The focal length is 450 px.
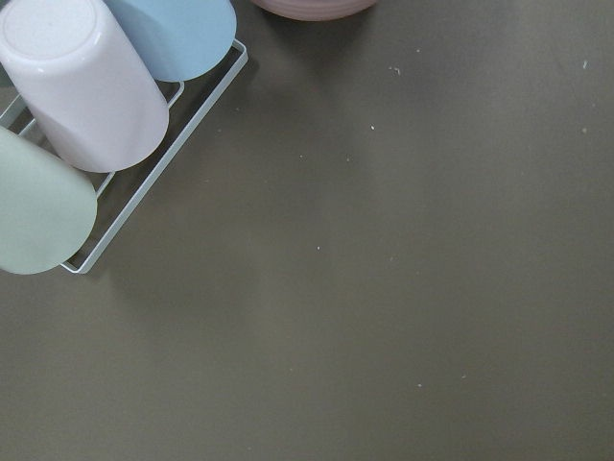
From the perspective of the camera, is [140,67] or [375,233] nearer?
[140,67]

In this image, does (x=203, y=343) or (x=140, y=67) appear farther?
(x=203, y=343)

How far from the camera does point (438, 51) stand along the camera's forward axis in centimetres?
38.8

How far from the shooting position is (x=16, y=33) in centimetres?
21.3

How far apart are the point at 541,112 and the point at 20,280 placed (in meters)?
0.454

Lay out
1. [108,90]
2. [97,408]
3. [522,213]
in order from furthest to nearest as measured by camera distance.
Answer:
[522,213] > [97,408] > [108,90]

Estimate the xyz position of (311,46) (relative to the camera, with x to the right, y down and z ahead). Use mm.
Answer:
(3, -161, 386)

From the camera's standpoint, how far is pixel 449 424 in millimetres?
348

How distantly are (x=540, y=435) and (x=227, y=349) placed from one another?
0.254 metres

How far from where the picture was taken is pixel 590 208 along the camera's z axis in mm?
373

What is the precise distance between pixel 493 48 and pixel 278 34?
7.39 inches

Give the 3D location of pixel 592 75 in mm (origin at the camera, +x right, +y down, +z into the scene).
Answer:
(249, -138, 388)

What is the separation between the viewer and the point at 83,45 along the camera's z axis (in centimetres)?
21.6

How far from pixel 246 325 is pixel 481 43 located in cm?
31.4

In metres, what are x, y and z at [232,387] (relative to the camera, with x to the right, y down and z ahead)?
(-0.058, 0.120, 0.349)

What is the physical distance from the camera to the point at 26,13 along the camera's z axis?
215 mm

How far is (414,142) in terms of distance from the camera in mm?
377

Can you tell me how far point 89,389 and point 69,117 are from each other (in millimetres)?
217

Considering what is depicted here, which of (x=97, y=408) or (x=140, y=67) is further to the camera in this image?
(x=97, y=408)

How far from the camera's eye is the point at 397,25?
39.0 cm

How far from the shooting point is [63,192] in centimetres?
25.4

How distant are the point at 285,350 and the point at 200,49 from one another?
226mm

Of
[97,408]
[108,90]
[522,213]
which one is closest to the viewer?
[108,90]
